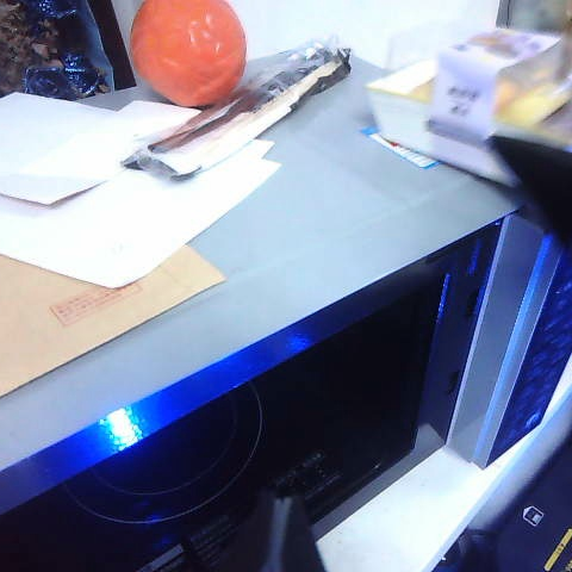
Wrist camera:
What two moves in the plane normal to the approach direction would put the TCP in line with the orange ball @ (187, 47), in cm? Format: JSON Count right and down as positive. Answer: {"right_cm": -8.4, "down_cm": -4.6}
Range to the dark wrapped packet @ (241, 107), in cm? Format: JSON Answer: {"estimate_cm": 36.2}
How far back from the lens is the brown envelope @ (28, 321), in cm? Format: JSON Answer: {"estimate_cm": 22.0}
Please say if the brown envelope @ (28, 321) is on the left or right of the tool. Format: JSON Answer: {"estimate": "left"}
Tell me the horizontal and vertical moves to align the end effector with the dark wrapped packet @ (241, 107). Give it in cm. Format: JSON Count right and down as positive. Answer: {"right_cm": -5.6, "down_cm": -0.9}
